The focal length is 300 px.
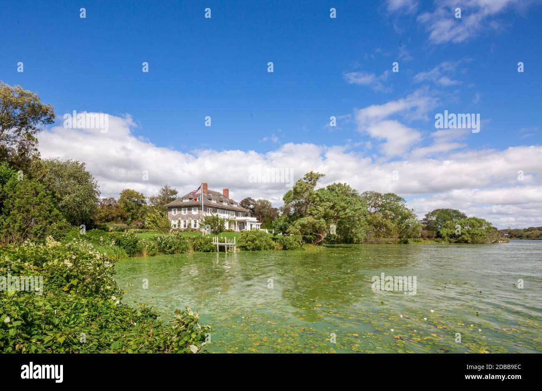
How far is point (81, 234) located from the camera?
2519 centimetres

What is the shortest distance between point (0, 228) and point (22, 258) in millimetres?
9213

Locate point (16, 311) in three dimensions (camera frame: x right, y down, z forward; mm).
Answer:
(-4187, 1907, 4883)

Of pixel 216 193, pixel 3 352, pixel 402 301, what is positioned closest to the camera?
pixel 3 352

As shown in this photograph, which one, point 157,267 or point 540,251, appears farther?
point 540,251

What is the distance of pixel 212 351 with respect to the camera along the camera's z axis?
281 inches

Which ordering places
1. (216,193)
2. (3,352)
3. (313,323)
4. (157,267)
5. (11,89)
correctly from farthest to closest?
(216,193) > (11,89) > (157,267) > (313,323) > (3,352)

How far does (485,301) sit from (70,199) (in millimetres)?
48834

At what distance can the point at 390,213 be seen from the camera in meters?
74.0

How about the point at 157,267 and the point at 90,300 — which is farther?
the point at 157,267

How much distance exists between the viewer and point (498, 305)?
1213 centimetres

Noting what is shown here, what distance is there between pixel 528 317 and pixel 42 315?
14461 millimetres

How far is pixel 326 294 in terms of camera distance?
13.8 m

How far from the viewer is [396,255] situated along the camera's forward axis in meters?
35.5

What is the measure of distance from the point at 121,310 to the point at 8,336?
3.98 metres

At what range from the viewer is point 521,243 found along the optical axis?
257 feet

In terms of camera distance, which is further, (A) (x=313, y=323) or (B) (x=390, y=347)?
(A) (x=313, y=323)

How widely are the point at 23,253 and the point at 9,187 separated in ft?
34.6

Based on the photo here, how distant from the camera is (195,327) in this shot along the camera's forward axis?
809 centimetres

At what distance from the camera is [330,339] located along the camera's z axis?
26.1 ft

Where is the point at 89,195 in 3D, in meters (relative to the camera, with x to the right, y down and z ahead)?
(-28.01, 0.06, 45.69)

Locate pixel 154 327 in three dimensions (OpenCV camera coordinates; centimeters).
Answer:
(-262, 299, 668)

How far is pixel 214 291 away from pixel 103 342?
870cm
